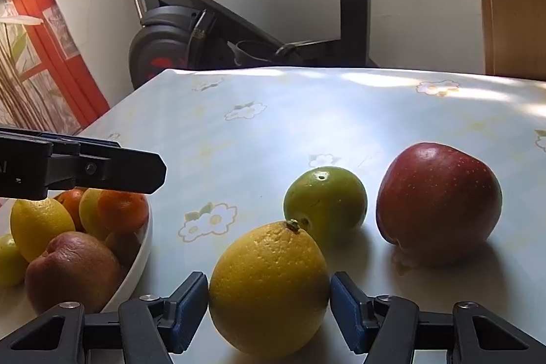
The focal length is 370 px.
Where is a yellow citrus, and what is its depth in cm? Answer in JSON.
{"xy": [271, 279], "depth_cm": 12.6}
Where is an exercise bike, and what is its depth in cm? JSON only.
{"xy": [186, 31], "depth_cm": 91.6}
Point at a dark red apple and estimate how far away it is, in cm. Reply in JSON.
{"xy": [440, 199], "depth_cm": 15.5}
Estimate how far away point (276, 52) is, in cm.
63.7
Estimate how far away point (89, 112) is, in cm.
84.6
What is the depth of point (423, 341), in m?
0.085
